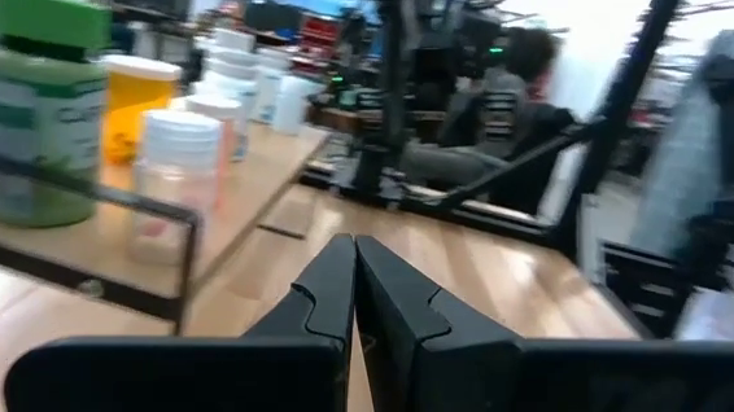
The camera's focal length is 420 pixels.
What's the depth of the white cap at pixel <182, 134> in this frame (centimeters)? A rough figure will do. 17
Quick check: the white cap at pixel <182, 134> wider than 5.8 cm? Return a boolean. false
